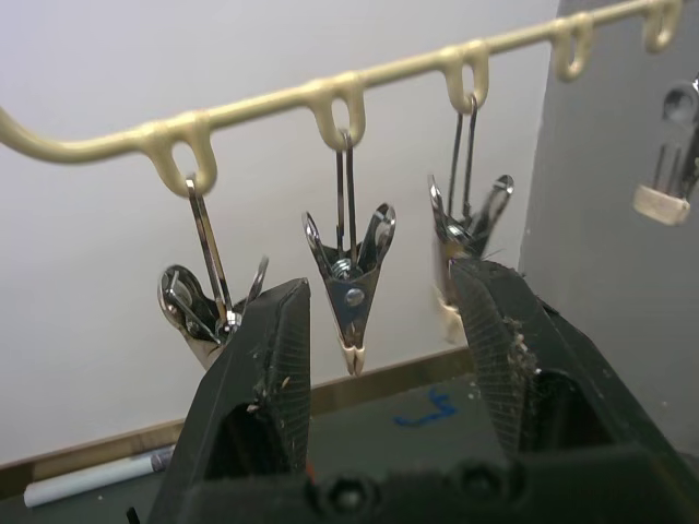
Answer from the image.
How far into the scene is the spot at pixel (510, 275), counting from the camera, in centimetres? Use a full sentence.

The distance from the camera to the spot at pixel (510, 275) comes out to 8.7 centimeters.

If I'm looking through this camera, how far away is the spot at pixel (210, 433), in centimetres? Use a full sentence.

The spot at pixel (210, 433) has a depth from the camera of 6.2 centimeters.

distance camera the spot at pixel (227, 406)
Use centimetres. Use a full sentence.

The scene depth at the spot at pixel (227, 406) is 6.5 centimeters.

Could you estimate how far the spot at pixel (501, 313) is from the camera, in centimetres? Use a full sentence.

In this image, the depth of the spot at pixel (501, 313) is roughly 7.5 centimeters.

Please tell me the depth of the spot at pixel (258, 309) as seen from the camera. Use centimetres. Use a full sentence.

The distance from the camera to the spot at pixel (258, 309) comes out to 8.6 centimeters.

